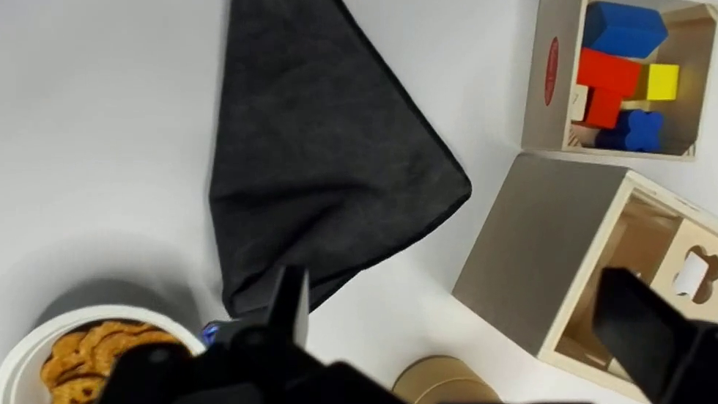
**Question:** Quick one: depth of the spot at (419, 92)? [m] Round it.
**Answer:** Looking through the camera, the spot at (419, 92) is about 0.47 metres away.

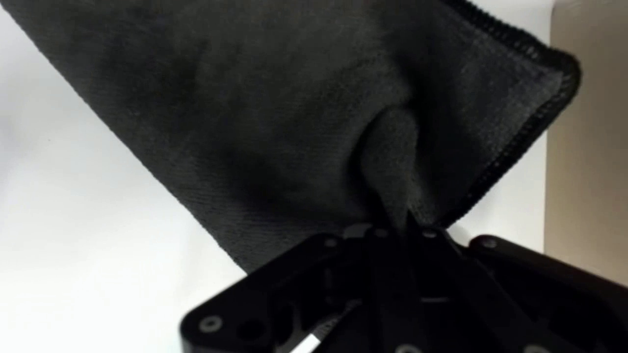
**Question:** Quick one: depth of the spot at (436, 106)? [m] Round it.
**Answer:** Looking through the camera, the spot at (436, 106) is about 0.15 metres away.

